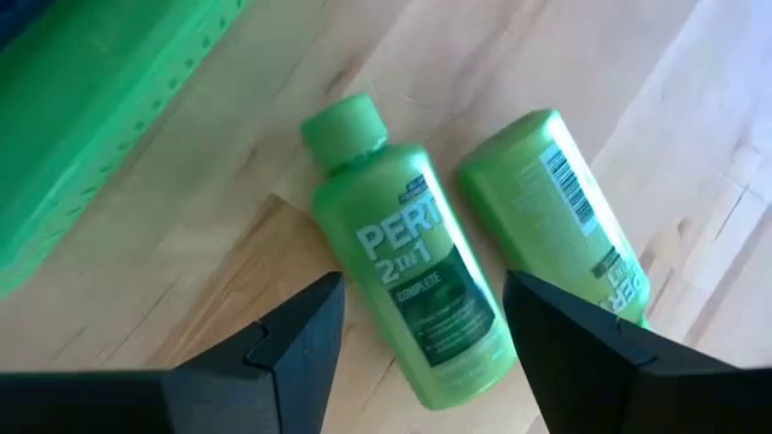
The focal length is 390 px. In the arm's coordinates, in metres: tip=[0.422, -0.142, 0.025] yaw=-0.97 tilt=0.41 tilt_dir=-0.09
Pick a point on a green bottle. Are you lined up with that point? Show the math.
Green bottle: at (384, 216)
Where the gripper would land: (428, 281)
Offset right in the picture ≈ -0.013 m
Offset up in the picture ≈ 0.018 m
Picture right, in the arm's axes = (cos(yaw), sin(yaw)) = (cos(-0.97), sin(-0.97)) = (0.565, -0.825)
Picture up, in the arm's axes = (-sin(yaw), cos(yaw)) = (0.825, 0.565)
Move = offset right × picture right + offset up × picture up = -0.013 × (0.565, -0.825) + 0.018 × (0.825, 0.565) = (0.008, 0.021) m
New position = tip + move = (0.422, -0.142) + (0.008, 0.021) = (0.430, -0.121) m
Length of the move = √(0.008² + 0.021²) = 0.022 m
Lined up (within 0.02 m)? 0.022 ≥ 0.02, so no
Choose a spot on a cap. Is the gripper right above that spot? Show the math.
Cap: at (344, 133)
Where the gripper would land: (428, 281)
Offset right in the picture ≈ -0.024 m
Offset up in the picture ≈ 0.042 m
Picture right, in the arm's axes = (cos(yaw), sin(yaw)) = (cos(-0.97), sin(-0.97)) = (0.565, -0.825)
Picture up, in the arm's axes = (-sin(yaw), cos(yaw)) = (0.825, 0.565)
Move = offset right × picture right + offset up × picture up = -0.024 × (0.565, -0.825) + 0.042 × (0.825, 0.565) = (0.021, 0.044) m
New position = tip + move = (0.422, -0.142) + (0.021, 0.044) = (0.443, -0.098) m
Length of the move = √(0.021² + 0.044²) = 0.049 m
Lined up (within 0.02 m)? 0.049 ≥ 0.02, so no
